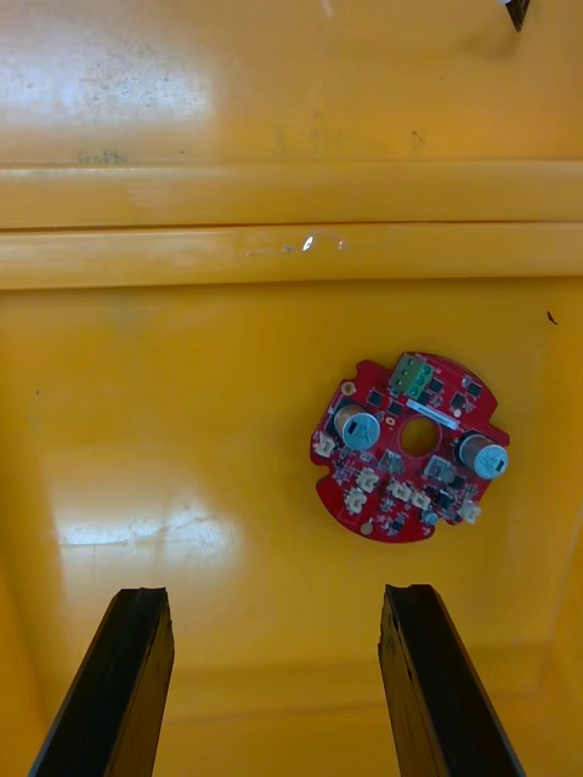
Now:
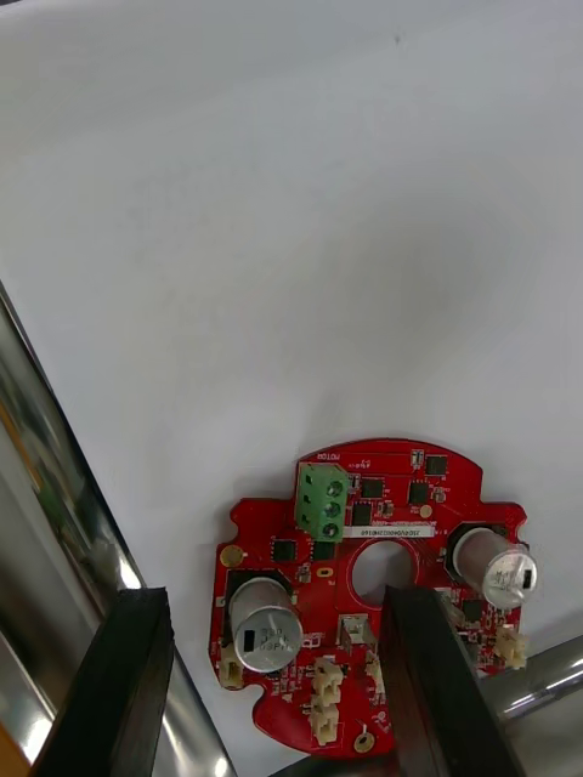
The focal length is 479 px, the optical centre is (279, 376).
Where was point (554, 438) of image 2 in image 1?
out of view
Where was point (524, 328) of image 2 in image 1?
out of view
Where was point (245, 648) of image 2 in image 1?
moved
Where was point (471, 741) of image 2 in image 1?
on the gripper
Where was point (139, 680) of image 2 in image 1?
on the gripper
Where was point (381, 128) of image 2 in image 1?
out of view
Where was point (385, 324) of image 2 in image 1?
out of view
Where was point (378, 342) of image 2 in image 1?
out of view
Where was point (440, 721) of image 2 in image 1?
on the gripper
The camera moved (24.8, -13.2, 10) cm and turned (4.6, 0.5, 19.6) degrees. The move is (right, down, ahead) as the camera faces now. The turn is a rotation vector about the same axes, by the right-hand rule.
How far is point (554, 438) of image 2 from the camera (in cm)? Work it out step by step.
Match in image 1: out of view, so can't triangulate
Depth by eye ≈ 14.0 cm
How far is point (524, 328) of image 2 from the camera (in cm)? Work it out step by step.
Match in image 1: out of view, so can't triangulate
Depth by eye ≈ 12.9 cm
